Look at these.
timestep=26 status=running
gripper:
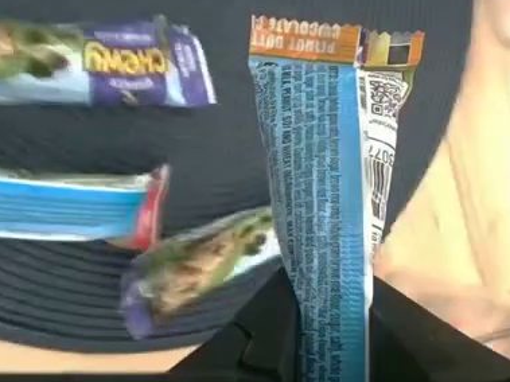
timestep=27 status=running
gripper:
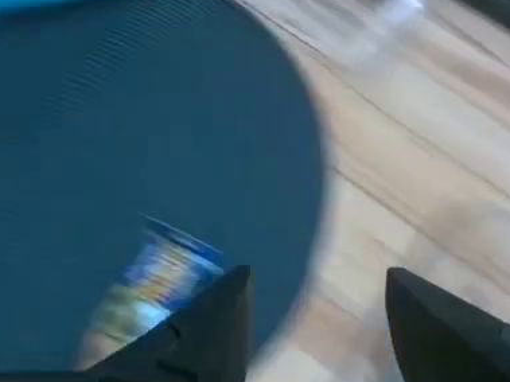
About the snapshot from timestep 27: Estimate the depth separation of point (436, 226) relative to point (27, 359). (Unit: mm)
64
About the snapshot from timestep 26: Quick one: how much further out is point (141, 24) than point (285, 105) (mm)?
87
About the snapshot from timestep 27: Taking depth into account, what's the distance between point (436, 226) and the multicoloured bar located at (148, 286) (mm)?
187
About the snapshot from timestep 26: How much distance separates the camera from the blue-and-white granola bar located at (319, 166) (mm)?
93
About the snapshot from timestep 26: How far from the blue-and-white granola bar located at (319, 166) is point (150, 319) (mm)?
139
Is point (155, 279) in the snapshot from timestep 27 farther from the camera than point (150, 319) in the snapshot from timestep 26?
yes
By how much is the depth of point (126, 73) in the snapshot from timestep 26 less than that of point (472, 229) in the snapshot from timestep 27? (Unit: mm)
107
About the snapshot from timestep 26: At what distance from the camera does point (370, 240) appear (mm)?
89
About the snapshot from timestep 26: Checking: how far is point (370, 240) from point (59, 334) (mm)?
165
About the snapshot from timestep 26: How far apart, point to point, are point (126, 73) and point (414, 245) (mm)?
204
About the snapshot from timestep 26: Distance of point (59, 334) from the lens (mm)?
198
